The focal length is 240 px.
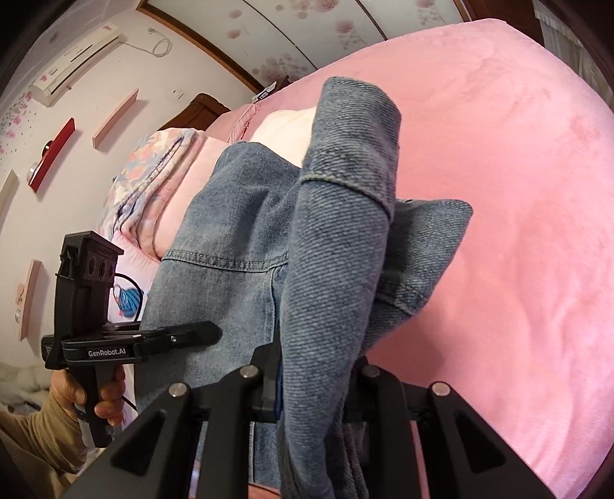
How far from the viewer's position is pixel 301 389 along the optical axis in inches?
2.41

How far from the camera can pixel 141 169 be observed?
776 millimetres

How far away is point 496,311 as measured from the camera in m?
0.231

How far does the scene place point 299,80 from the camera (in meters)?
1.184

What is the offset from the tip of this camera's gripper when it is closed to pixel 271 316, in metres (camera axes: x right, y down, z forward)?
(-0.026, -0.001, 0.028)

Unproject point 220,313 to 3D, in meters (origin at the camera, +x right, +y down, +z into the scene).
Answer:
(-0.064, 0.036, 0.163)

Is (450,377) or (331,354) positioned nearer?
(331,354)

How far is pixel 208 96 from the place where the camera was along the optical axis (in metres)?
1.446

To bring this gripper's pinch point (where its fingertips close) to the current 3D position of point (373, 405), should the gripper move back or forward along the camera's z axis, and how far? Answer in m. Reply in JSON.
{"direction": "back", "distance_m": 0.063}

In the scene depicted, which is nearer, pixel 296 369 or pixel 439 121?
pixel 296 369

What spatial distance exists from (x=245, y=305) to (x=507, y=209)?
1.252 ft

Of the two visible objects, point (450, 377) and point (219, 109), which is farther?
point (219, 109)

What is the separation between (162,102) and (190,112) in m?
0.286

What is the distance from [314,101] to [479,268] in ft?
3.205

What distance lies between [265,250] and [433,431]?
149 mm

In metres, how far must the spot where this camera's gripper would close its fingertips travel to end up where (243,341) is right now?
0.057

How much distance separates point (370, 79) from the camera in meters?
0.665

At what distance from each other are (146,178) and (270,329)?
96.5cm

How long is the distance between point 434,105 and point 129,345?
0.705m

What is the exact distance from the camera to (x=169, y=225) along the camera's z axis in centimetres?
82.6

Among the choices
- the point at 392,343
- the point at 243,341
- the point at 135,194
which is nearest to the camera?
the point at 243,341

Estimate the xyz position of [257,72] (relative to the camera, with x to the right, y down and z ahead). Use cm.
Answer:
(-50.7, -193.3, 175.4)

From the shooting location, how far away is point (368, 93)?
57 mm

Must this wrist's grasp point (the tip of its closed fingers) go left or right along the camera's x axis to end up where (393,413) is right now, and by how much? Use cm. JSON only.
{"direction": "right", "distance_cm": 2.4}

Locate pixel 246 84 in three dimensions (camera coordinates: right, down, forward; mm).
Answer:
(-623, -1842, 1831)

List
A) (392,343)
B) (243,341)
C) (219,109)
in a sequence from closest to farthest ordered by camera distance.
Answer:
(243,341) → (392,343) → (219,109)

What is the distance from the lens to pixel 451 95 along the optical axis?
1.311 ft
